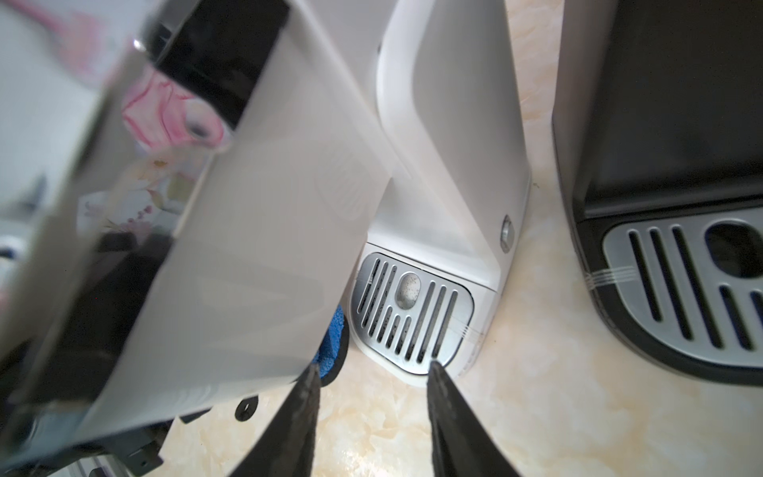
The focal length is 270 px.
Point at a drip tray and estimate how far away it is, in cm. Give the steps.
Pixel: (676, 252)
Opposite edges: (682, 217), (682, 353)
Apparent size = 353 − 217 = 136 px
Real size ≈ 6.8 cm
Depth = focal length × real size / apparent size = 270 × 6.8 / 136 = 13.5 cm
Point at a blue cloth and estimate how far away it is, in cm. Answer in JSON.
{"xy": [327, 353], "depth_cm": 20.3}
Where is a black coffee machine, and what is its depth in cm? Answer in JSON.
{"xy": [658, 108], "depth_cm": 10.6}
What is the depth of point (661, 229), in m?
0.152
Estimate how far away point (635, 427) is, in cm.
14.9
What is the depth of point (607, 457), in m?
0.151
